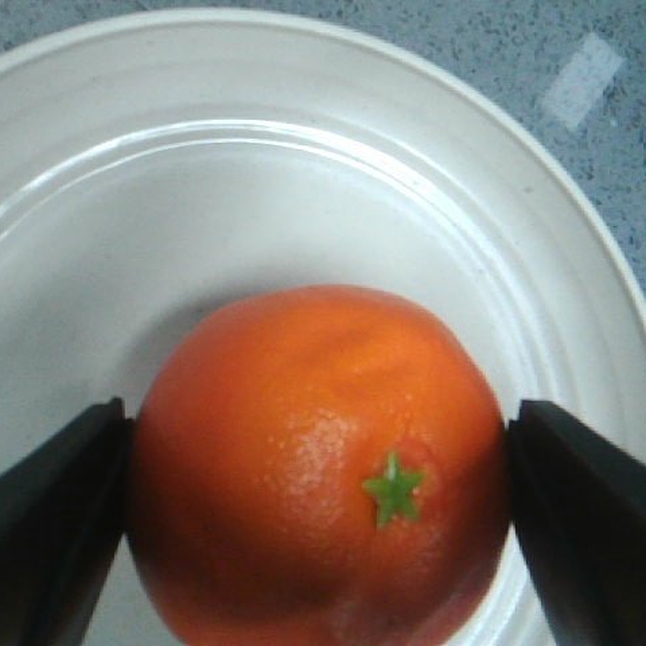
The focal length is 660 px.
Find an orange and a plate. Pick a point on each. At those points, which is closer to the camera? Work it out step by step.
Orange: at (316, 501), depth: about 9.1 cm
Plate: at (132, 174), depth: about 16.4 cm
Compare the depths: 9.1 < 16.4
Answer: orange
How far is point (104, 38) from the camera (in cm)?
14.5
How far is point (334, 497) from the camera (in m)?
0.091
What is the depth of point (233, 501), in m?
0.092
